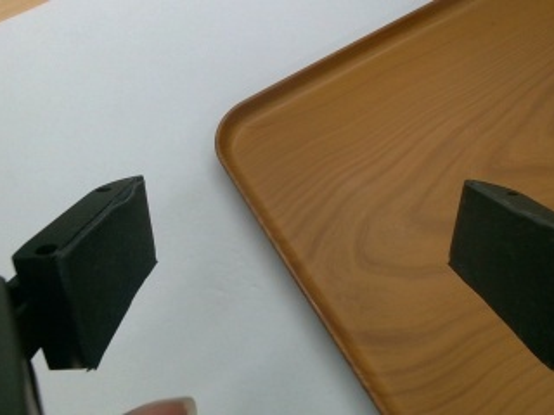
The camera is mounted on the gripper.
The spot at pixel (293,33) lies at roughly 28.9 cm from the camera.
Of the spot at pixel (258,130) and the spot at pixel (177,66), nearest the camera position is the spot at pixel (258,130).
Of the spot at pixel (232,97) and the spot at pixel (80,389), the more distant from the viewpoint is the spot at pixel (232,97).
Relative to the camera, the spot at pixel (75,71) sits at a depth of 29.8 cm.
